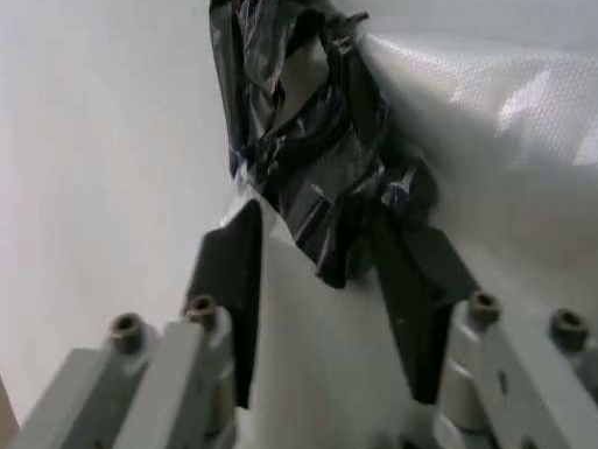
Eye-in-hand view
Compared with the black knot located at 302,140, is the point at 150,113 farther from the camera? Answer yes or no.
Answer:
Yes
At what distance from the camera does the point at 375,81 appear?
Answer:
Its depth is about 4.9 inches.
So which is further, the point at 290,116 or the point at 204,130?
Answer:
The point at 204,130 is the more distant one.
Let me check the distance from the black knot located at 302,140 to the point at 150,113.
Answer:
It comes to 5.5 inches.
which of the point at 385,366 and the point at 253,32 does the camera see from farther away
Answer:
The point at 385,366 is farther.
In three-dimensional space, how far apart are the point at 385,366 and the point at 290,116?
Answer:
Around 3.4 inches.
